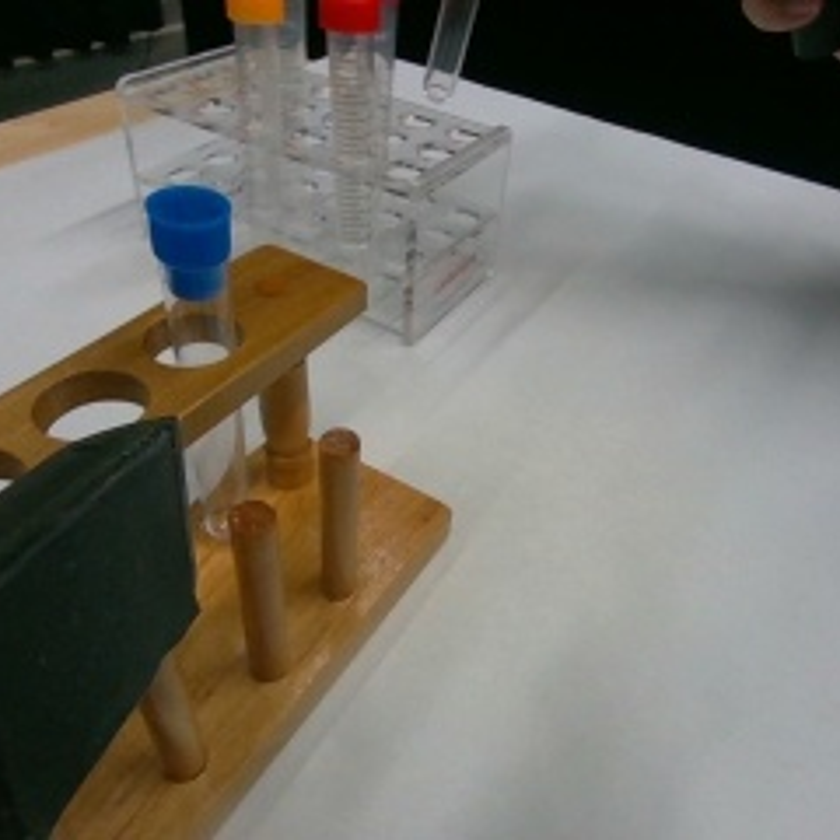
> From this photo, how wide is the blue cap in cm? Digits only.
1.4
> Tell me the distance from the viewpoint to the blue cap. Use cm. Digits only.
15.5
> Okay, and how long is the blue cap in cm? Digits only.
2.3
